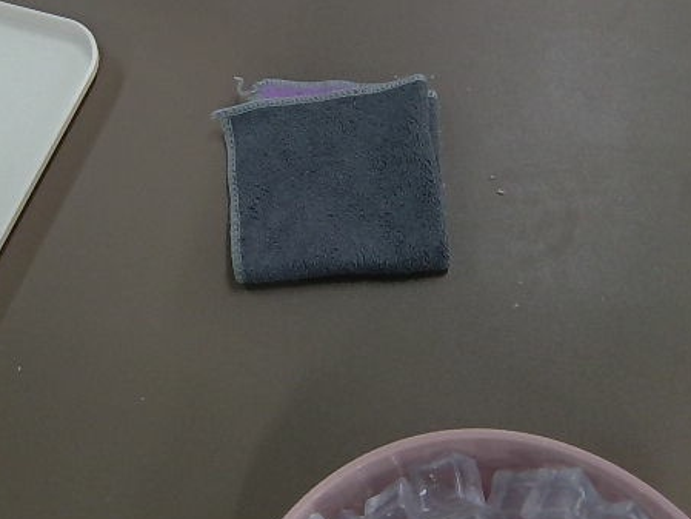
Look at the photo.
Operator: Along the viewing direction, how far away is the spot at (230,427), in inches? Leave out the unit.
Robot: 15
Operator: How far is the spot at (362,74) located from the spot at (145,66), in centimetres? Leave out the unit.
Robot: 14
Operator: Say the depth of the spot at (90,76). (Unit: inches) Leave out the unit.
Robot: 18
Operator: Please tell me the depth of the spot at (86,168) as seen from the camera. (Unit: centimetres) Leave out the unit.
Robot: 44
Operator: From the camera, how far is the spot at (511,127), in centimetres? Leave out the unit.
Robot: 43
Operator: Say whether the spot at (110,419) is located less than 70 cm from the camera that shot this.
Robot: yes
